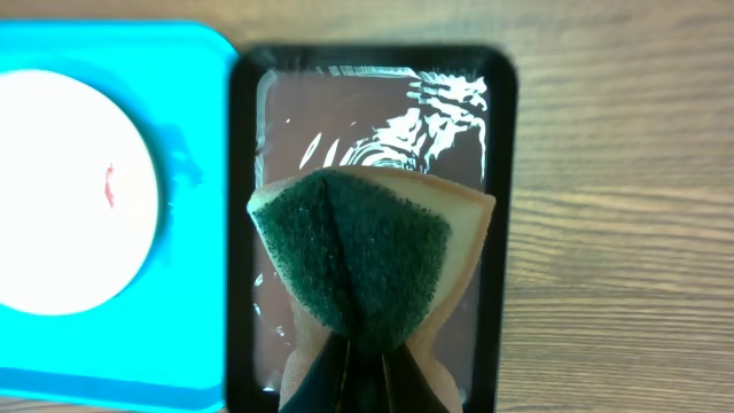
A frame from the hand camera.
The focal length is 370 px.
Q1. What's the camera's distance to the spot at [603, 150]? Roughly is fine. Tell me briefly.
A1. In this image, the depth of the spot at [603, 150] is roughly 26 cm.

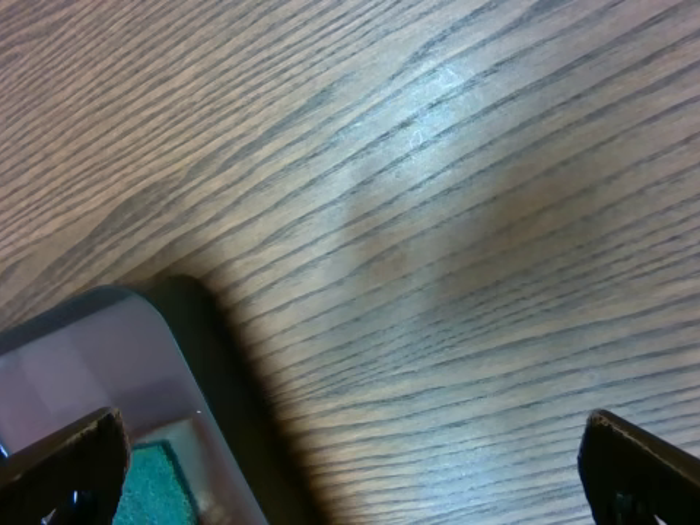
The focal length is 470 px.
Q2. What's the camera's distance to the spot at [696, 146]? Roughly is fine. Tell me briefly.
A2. In this image, the depth of the spot at [696, 146] is roughly 16 cm.

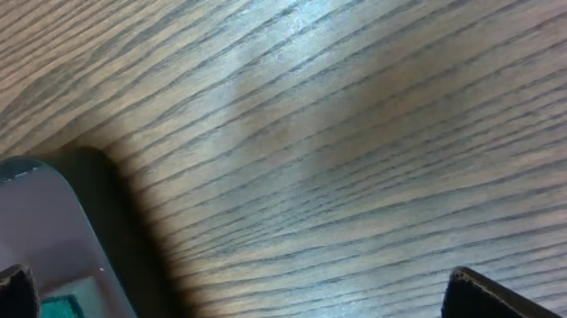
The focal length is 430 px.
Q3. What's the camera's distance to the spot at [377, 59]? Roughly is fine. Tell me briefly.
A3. In this image, the depth of the spot at [377, 59] is roughly 18 cm.

